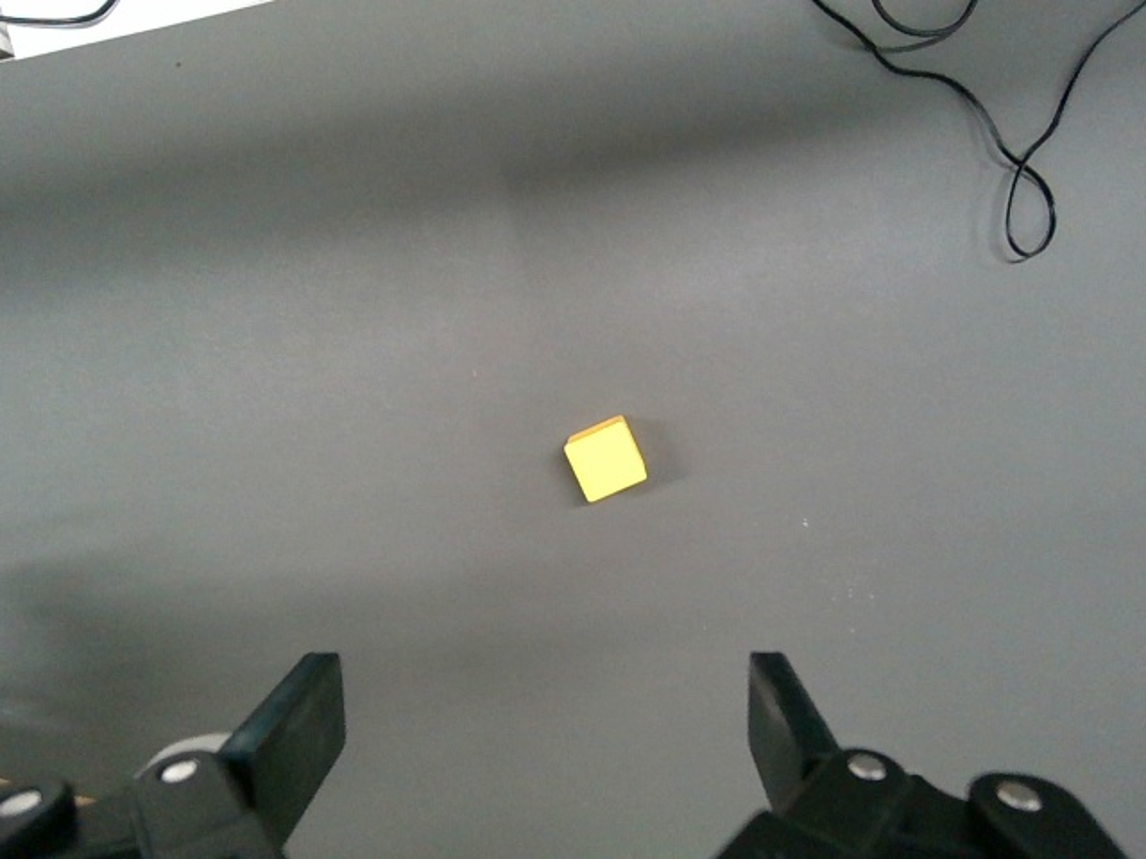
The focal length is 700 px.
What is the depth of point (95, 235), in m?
0.599
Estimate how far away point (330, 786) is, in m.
0.650
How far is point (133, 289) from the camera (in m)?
0.603
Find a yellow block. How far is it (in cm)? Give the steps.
Pixel: (602, 451)
Opposite edges: (592, 428), (619, 489)
Apparent size = √((619 - 592)² + (489 - 428)²) = 67 px
Physical size ≈ 5.2 cm
Depth = focal length · physical size / apparent size = 700 · 5.2 / 67 = 54.3 cm
